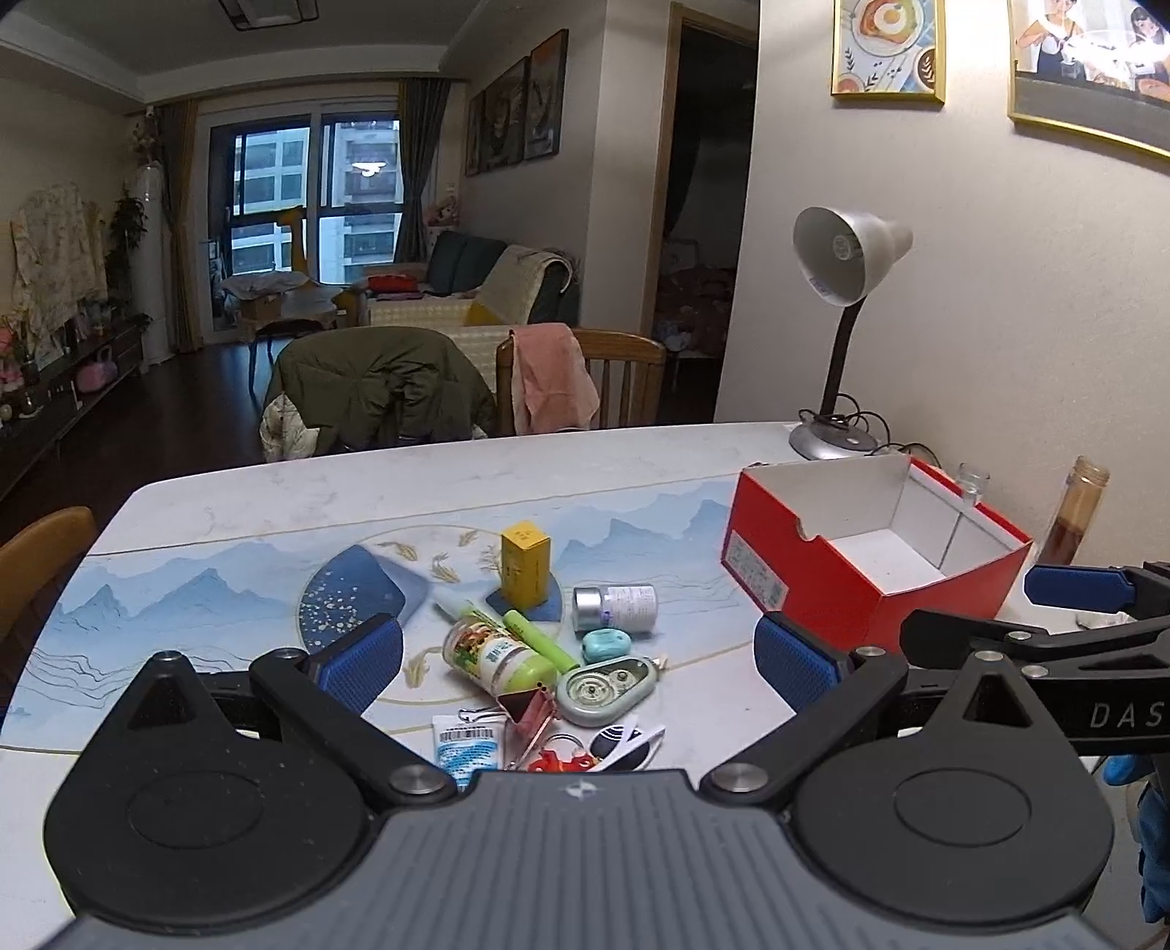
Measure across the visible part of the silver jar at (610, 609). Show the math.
True size ≈ 3.8 cm
Opposite edges: (609, 583), (611, 628)
Size in the image = √((611 − 609)² + (628 − 583)²) = 45 px
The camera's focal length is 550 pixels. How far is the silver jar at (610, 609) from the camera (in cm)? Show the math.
Distance = focal length × true size / size in the image = 550 × 3.8 / 45 = 46.4 cm
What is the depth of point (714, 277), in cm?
428.9
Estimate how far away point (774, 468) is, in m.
0.542
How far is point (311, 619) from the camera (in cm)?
44.6
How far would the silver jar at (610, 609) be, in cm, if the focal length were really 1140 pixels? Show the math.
Distance = focal length × true size / size in the image = 1140 × 3.8 / 45 = 96.3 cm
